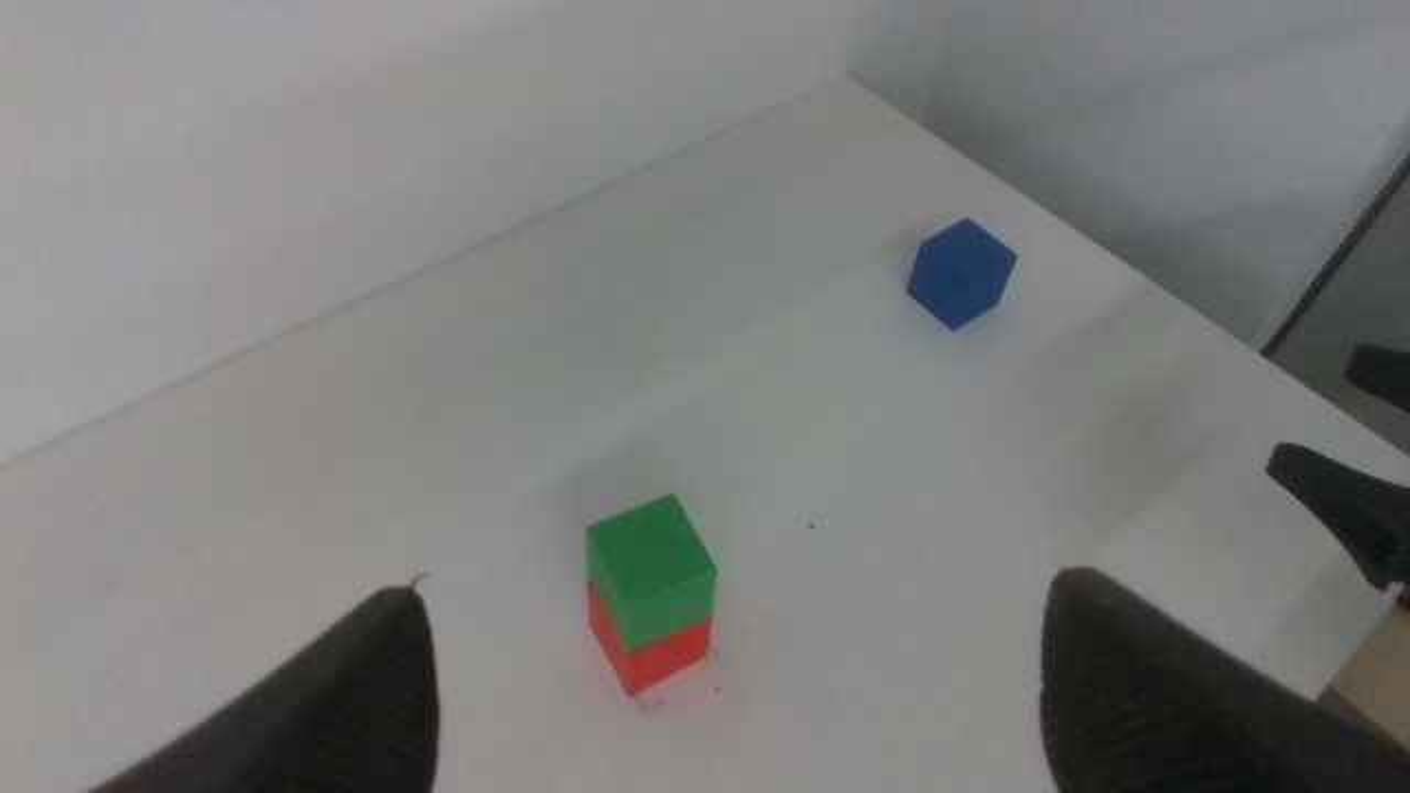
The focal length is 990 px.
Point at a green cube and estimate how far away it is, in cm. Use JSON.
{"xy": [648, 558], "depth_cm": 48.7}
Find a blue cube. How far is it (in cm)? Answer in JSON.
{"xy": [961, 267], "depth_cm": 69.3}
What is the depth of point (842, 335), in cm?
71.9
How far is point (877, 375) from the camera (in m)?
0.698
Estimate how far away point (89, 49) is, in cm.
50.8
